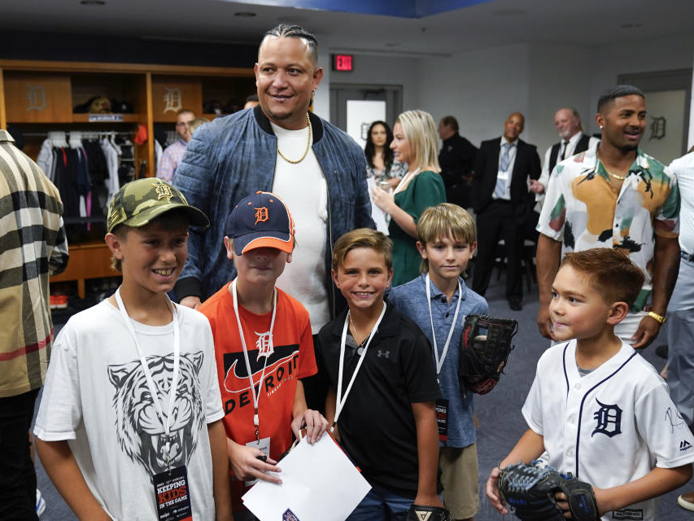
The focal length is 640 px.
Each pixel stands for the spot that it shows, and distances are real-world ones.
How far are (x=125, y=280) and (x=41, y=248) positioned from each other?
3.31ft

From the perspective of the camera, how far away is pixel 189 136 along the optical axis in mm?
5901

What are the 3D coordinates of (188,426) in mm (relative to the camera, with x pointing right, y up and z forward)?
(-353, -368, 1417)

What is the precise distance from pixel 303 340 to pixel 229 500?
48 centimetres

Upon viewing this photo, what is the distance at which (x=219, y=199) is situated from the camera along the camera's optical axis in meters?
1.92

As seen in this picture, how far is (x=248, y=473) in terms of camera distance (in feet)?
5.23

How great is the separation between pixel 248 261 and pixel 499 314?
4.68 m

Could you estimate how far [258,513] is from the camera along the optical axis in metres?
1.56

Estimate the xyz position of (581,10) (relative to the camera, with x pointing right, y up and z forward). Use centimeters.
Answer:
(223, 238, 617)

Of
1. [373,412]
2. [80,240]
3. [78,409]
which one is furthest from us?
[80,240]

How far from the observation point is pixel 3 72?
608 cm

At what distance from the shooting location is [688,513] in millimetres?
2688

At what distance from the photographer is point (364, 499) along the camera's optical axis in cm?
188

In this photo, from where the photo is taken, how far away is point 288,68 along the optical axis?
5.97 ft

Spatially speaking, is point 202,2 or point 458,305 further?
point 202,2

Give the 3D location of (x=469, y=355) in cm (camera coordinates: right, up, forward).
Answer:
(38, -29, 201)

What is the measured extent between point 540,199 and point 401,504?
6.81m

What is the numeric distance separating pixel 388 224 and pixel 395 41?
5418mm

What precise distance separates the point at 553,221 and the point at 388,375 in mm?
1203

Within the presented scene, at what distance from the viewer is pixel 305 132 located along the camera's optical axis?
1.99m

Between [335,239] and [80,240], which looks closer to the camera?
[335,239]

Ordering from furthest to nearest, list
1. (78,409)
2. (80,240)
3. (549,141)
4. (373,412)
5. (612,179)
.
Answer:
(549,141) > (80,240) > (612,179) > (373,412) > (78,409)

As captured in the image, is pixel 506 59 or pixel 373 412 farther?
pixel 506 59
